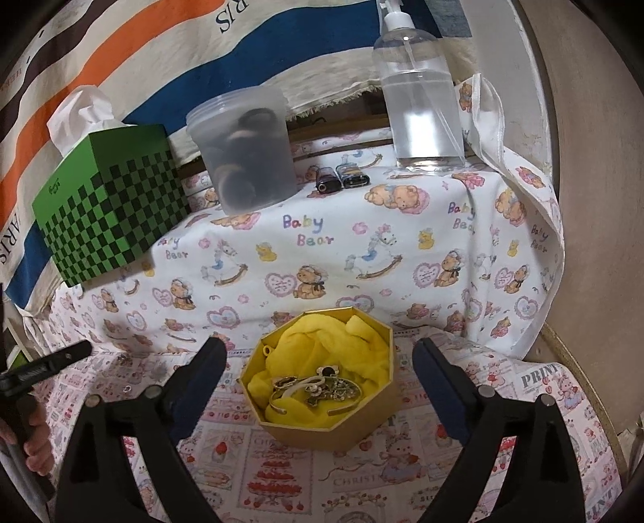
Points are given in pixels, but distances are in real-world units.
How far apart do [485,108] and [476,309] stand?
0.190 metres

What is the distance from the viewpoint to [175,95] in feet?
0.651

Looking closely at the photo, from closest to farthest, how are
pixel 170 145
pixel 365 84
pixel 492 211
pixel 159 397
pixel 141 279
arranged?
pixel 159 397
pixel 492 211
pixel 365 84
pixel 141 279
pixel 170 145

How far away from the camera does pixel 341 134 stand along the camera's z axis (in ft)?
0.830

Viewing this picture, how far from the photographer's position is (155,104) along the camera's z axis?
0.654ft

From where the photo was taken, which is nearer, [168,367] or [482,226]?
[482,226]

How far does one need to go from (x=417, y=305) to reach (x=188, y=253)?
8.54 inches

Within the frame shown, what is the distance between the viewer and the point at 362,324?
20.6 cm

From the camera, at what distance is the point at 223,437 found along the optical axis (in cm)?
16.2

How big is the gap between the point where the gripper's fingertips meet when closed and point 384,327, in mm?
74

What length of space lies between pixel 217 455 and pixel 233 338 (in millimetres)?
130

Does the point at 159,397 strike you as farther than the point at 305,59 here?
No

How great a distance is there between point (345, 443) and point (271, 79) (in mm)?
323

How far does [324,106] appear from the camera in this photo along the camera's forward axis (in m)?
0.204

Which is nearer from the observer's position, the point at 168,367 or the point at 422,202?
the point at 422,202

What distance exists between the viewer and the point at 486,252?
0.170 m

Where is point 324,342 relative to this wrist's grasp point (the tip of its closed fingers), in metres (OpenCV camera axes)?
(0.002, 0.025, 0.080)

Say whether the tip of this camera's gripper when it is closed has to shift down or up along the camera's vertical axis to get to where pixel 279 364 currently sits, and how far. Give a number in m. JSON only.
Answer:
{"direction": "down", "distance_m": 0.045}

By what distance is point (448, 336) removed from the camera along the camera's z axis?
215 millimetres

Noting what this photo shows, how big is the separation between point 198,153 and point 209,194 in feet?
0.185

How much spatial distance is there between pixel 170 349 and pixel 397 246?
295mm

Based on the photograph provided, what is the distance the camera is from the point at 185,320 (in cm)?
23.8

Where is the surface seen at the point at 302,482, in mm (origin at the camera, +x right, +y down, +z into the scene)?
(-12, 145, 122)

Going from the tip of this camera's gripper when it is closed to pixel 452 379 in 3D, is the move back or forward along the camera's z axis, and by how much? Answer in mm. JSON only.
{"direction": "back", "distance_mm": 56}

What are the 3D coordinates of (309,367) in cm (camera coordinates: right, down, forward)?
(-0.9, 8.2, 19.8)

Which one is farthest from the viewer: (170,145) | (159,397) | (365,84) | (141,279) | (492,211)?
(170,145)

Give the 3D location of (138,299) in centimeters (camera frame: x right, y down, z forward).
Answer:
(-20.7, 3.2, 22.4)
